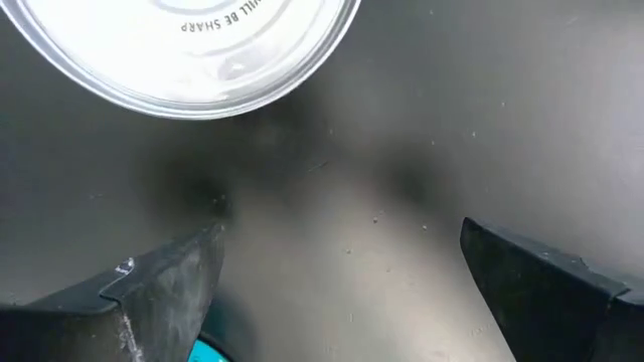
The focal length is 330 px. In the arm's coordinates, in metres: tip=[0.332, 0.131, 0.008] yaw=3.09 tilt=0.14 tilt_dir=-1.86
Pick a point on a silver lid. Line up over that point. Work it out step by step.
Silver lid: pixel (195, 59)
Where the gripper would land: (348, 220)
Offset right in the picture ≈ -0.052 m
Offset up in the picture ≈ 0.057 m
Picture right, in the arm's axes = (cos(yaw), sin(yaw)) = (cos(3.09), sin(3.09)) = (-0.999, 0.052)
Picture up, in the arm's axes = (-sin(yaw), cos(yaw)) = (-0.052, -0.999)
Move = offset right × picture right + offset up × picture up = -0.052 × (-0.999, 0.052) + 0.057 × (-0.052, -0.999) = (0.049, -0.060) m
Goal = tip + move = (0.332, 0.131) + (0.049, -0.060) = (0.381, 0.071) m
Distance to move = √(0.049² + (-0.060)²) = 0.077 m
Lined up already (within 0.02 m)? 0.077 ≥ 0.02, so no
